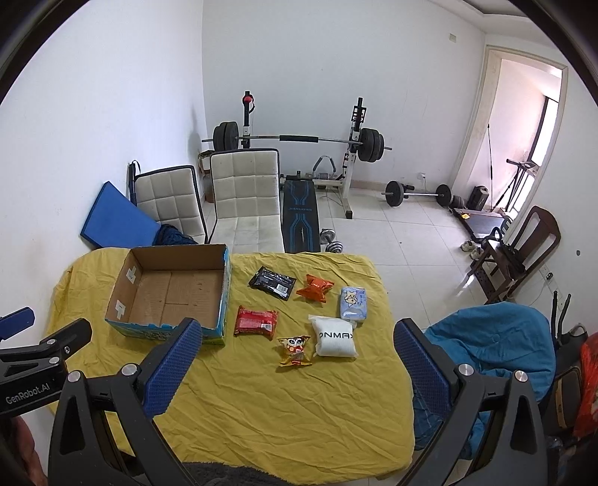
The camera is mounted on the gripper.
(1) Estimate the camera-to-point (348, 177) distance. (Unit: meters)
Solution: 2.18m
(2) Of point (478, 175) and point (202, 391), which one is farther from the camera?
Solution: point (478, 175)
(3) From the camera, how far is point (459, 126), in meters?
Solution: 1.86m
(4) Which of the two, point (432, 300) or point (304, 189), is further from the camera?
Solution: point (304, 189)
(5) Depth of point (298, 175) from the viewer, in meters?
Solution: 2.28m
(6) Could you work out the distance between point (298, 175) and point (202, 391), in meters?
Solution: 2.17m
